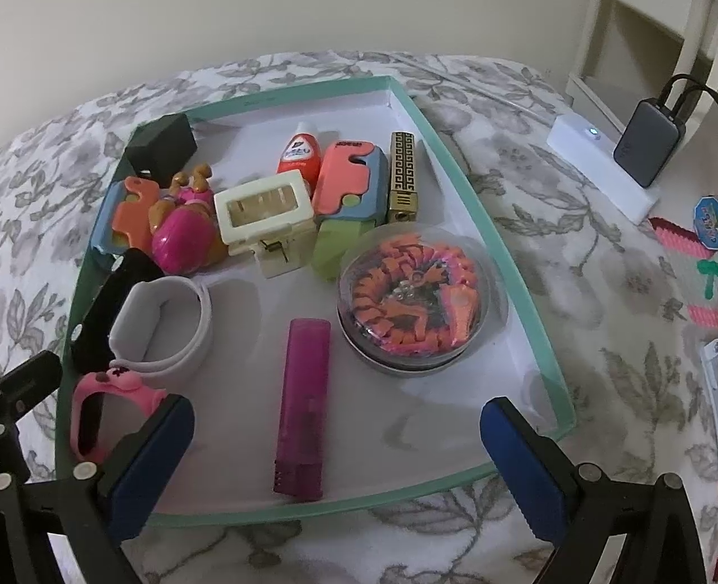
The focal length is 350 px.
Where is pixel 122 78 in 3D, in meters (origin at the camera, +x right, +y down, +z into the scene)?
(-0.352, -0.330, 0.361)

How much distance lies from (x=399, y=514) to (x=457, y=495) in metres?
0.027

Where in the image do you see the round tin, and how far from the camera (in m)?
(413,294), 0.151 m

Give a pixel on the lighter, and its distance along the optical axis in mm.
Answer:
(303, 406), 138 mm

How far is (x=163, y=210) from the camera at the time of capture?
0.157m

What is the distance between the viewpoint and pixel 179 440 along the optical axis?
8.9 cm

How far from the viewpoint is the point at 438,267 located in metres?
0.154

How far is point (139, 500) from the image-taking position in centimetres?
6.2

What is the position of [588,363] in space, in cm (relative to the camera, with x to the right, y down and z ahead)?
(12.8, 3.9, 15.9)

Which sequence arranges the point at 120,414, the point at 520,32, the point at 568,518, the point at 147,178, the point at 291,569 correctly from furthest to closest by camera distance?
the point at 520,32 → the point at 147,178 → the point at 120,414 → the point at 291,569 → the point at 568,518

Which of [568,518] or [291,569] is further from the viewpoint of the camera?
[291,569]

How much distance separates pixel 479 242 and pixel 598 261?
0.099 meters

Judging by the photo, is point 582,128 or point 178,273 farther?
point 582,128

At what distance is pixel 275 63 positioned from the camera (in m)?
0.343

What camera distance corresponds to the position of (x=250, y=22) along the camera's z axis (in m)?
0.335

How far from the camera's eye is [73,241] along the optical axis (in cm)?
20.4

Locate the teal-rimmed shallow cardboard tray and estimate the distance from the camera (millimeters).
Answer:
(525, 294), 146 millimeters

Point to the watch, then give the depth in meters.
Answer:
(160, 322), 0.165 meters

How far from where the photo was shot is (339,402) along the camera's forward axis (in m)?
0.149

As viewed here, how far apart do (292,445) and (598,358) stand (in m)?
0.168

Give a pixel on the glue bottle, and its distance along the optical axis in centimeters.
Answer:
(300, 153), 20.7 centimeters

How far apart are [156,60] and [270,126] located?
0.302 m

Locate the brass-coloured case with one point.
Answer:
(404,175)
